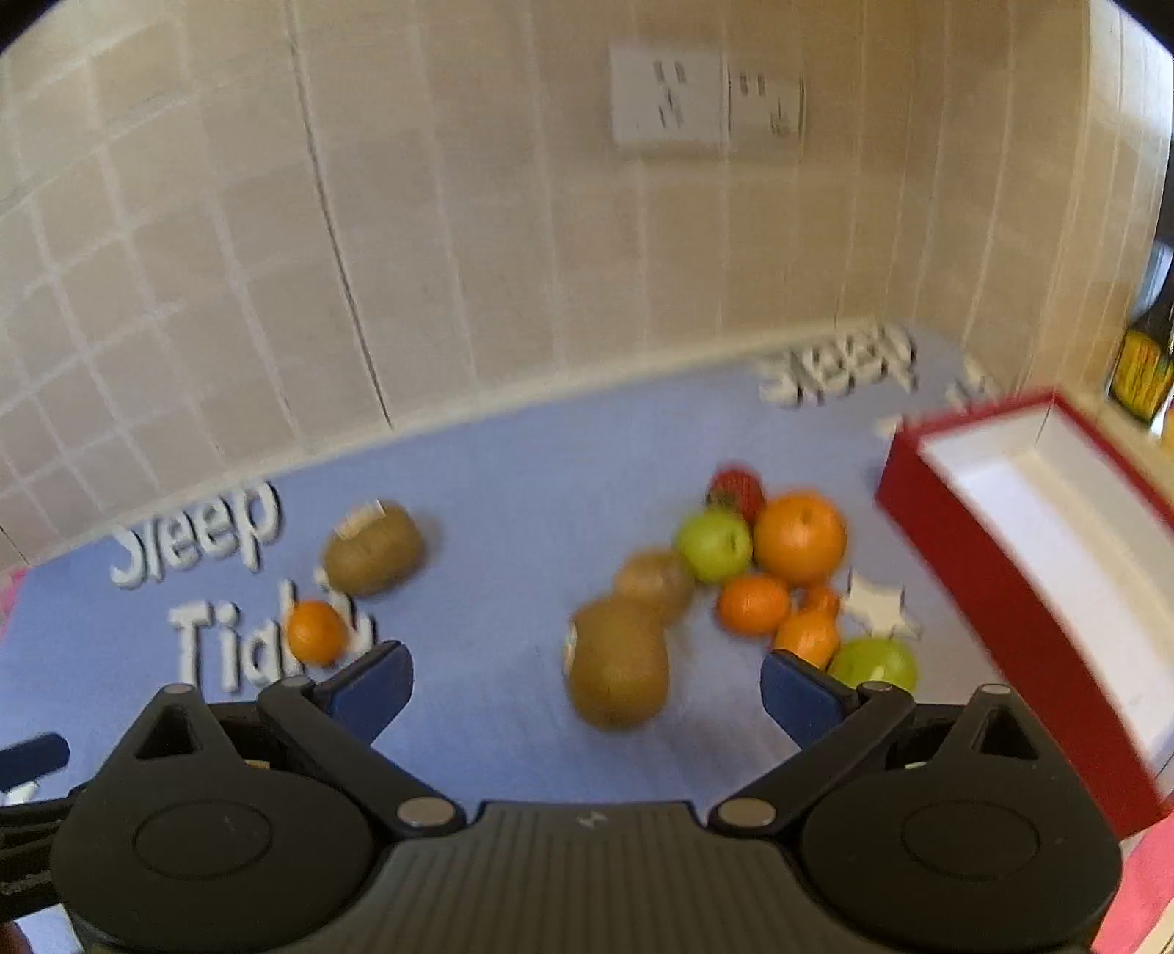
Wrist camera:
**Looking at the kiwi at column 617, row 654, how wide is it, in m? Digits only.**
0.049

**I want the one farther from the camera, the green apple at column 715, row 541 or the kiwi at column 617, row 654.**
green apple

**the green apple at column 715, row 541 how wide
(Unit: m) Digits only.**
0.042

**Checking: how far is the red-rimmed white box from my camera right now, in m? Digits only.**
0.322

